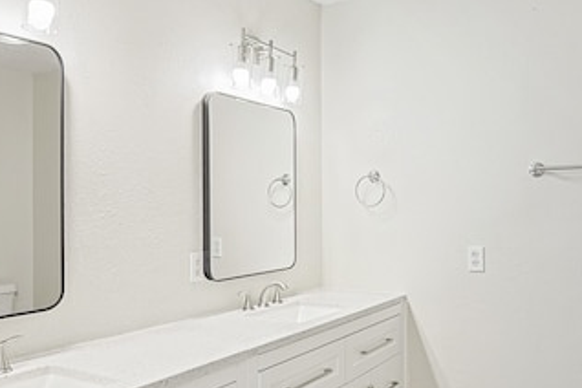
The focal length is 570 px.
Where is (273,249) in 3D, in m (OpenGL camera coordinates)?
(-0.08, -0.26, -2.69)

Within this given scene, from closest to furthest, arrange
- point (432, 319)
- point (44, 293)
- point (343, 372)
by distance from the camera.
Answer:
point (44, 293)
point (343, 372)
point (432, 319)

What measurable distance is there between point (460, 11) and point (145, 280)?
1.87 metres

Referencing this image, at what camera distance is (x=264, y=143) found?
2.66m

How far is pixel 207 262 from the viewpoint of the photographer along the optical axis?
2.31 meters

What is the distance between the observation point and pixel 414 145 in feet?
9.18

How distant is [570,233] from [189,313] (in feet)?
5.31

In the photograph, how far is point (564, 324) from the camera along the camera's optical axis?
2.38 metres

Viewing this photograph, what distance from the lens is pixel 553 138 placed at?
243 centimetres

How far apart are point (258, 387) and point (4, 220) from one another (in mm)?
885

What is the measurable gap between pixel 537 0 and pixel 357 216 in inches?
51.5

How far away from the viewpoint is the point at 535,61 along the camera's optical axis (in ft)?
8.17

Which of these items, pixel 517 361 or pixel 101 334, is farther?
pixel 517 361

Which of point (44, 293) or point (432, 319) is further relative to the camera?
point (432, 319)

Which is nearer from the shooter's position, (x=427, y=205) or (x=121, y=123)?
(x=121, y=123)

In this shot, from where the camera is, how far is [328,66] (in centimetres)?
312

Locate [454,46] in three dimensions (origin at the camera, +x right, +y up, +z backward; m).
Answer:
(0.78, 0.70, -2.70)

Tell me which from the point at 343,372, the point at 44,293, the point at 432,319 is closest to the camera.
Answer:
the point at 44,293

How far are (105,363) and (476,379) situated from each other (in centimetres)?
173

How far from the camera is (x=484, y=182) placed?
102 inches

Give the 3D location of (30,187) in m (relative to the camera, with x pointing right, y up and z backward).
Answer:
(-0.76, 0.02, -1.72)

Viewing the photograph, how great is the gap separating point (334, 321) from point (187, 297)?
58 centimetres

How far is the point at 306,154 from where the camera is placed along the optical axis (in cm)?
300
